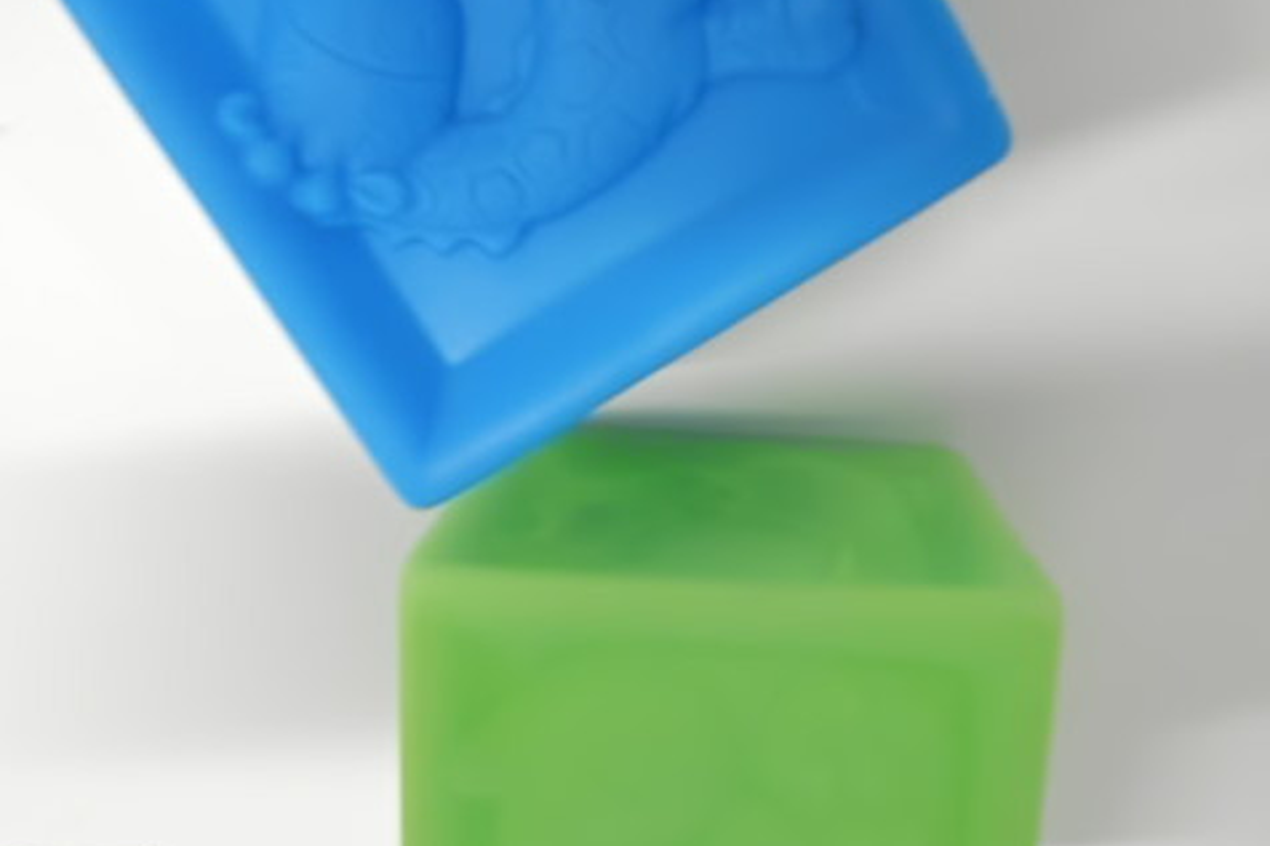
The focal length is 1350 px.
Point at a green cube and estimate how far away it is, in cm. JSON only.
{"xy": [729, 681], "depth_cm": 10.8}
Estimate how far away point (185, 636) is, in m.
0.16
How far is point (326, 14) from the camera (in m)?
0.10
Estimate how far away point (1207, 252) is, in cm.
15.0
